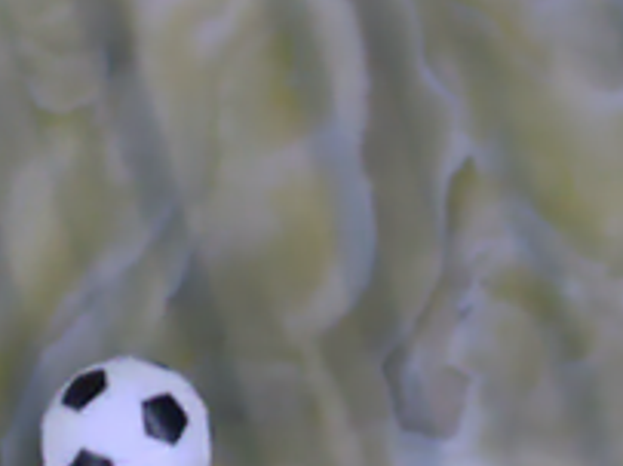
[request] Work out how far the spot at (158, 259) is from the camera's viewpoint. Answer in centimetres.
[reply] About 30.3 centimetres
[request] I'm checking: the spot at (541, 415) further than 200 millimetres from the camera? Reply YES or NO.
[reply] YES
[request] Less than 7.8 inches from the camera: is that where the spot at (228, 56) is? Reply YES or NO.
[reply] NO
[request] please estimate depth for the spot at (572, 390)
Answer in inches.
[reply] About 12.8 inches
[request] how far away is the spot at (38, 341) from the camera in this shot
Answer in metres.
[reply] About 0.298 metres
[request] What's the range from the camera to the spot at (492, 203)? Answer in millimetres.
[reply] About 318 millimetres
